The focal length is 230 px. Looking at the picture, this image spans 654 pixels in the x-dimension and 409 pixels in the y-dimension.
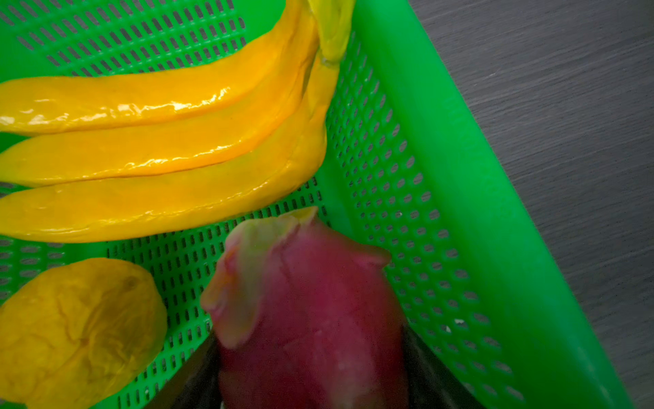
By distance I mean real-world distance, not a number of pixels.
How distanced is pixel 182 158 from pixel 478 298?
164mm

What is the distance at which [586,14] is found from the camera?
0.201 metres

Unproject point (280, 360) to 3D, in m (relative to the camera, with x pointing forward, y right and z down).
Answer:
(0.070, -0.010, 0.044)

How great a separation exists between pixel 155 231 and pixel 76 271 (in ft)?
0.124

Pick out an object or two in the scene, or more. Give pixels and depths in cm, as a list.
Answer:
- green basket [442, 177]: 8.2 cm
- bananas [159, 152]: 14.2 cm
- orange citrus [77, 329]: 10.3 cm

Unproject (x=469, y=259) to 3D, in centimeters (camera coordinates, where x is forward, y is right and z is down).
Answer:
(7.8, 5.4, 1.7)

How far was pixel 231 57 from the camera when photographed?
15.0cm

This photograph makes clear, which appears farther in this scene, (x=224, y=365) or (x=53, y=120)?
(x=53, y=120)

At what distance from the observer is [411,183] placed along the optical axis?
3.86 inches

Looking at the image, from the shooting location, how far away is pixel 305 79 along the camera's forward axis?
120 mm

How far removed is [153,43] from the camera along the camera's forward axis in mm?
161

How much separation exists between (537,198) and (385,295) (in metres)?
0.165

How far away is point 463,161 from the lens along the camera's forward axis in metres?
0.077

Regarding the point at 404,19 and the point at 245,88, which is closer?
the point at 404,19

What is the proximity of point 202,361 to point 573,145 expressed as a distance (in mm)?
270

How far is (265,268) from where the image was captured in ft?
0.259

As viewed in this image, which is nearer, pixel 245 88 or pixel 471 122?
pixel 471 122

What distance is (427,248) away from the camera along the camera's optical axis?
0.330 feet
